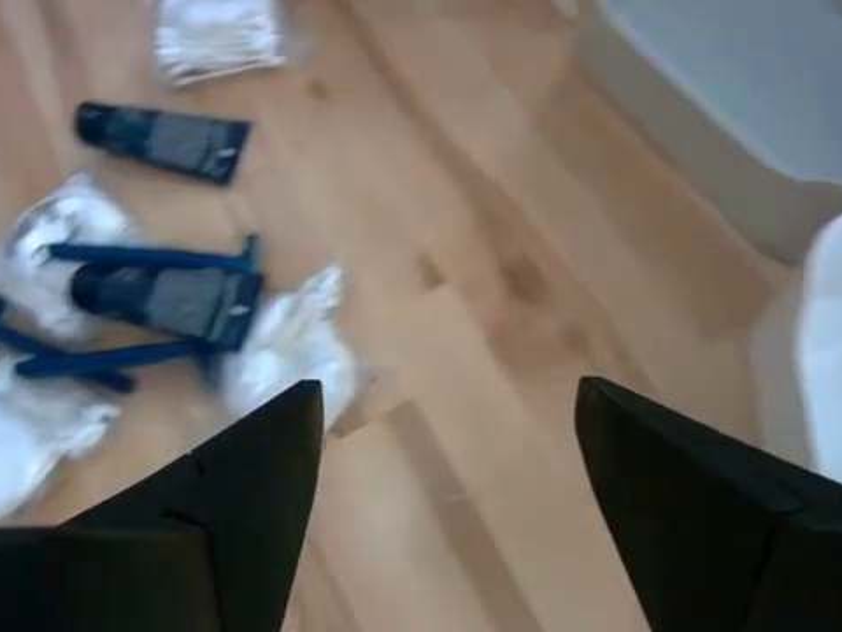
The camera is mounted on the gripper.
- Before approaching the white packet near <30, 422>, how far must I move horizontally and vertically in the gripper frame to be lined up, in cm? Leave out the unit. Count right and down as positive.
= (-20.8, 10.2)
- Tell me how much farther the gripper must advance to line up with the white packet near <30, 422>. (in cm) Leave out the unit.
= 16.2
